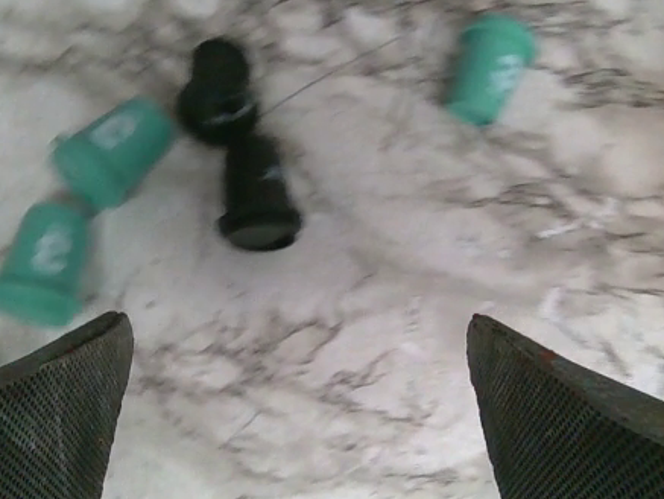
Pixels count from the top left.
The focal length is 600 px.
How far must you still advance to be level with the black coffee capsule at (262,221)? Reply in plain English. About 7.6 cm along the axis.
Give the horizontal offset in the image from the fingertips to the black coffee capsule at (262,221). Reply in plain English. Probably 1.0 cm to the left.
